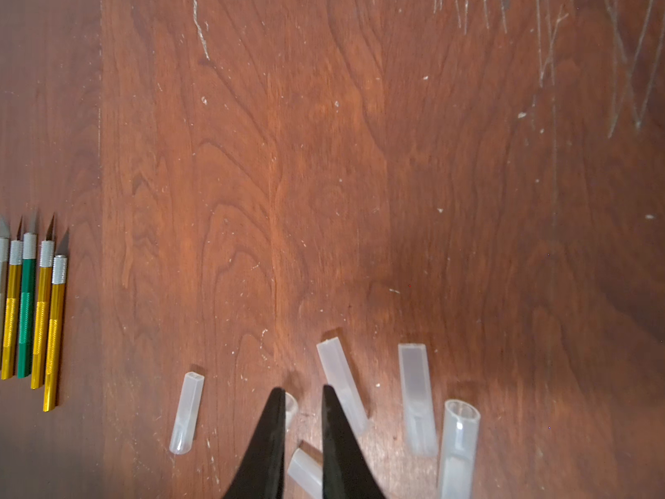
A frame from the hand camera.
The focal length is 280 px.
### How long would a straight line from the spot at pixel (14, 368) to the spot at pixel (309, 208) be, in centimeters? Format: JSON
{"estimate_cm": 30.3}

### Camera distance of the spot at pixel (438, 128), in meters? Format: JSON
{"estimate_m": 0.135}

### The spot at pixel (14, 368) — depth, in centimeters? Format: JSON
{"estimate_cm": 22.1}

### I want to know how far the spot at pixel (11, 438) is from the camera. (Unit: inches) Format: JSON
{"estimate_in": 8.7}

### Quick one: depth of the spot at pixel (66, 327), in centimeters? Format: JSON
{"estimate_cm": 20.4}

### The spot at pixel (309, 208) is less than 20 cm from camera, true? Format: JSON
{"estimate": true}

